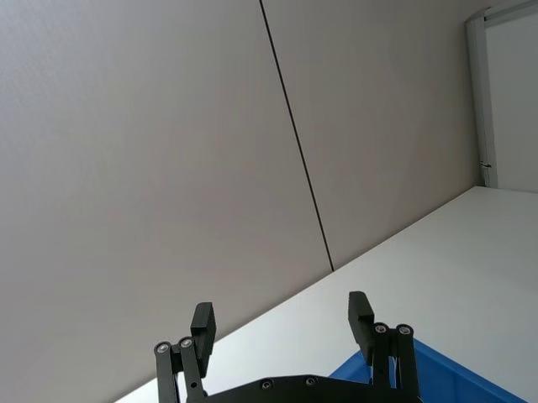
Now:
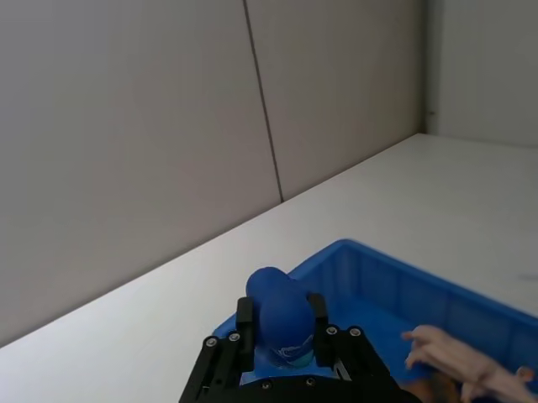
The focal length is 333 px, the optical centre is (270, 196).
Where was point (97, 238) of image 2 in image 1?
[158, 318]
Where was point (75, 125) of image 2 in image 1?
[139, 219]
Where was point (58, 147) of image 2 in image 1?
[125, 240]
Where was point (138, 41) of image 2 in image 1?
[191, 141]
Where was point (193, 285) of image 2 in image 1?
[246, 365]
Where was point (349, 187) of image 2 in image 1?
[402, 253]
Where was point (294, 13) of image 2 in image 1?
[333, 92]
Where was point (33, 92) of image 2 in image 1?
[106, 196]
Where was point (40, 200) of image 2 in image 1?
[110, 287]
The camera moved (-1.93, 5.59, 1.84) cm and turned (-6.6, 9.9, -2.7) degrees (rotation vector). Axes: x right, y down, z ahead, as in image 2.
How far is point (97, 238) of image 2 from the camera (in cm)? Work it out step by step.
In image 1: (158, 318)
Lens distortion: small
Corrected for the turn = (158, 318) rotated by (6.6, -9.9, 2.7) degrees = (90, 277)
Parallax in y = 277 - 238 = 39 px
Pixels from centre = 277 - 196 = 81 px
Depth = (focal length * move down - pixels from centre * move ahead) / parallax = (333 * 5.59 - 81 * 1.84) / 39 = (1861.47 - 149.04) / 39 = 1712.43 / 39 = 43.9 cm
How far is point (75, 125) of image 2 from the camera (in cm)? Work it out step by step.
In image 1: (139, 219)
Lens distortion: small
Corrected for the turn = (139, 219) rotated by (6.6, -9.9, 2.7) degrees = (67, 173)
Parallax in y = 173 - 125 = 48 px
Pixels from centre = 173 - 196 = -23 px
Depth = (focal length * move down - pixels from centre * move ahead) / parallax = (333 * 5.59 - (-23) * 1.84) / 48 = (1861.47 - (-42.32)) / 48 = 1903.79 / 48 = 39.7 cm
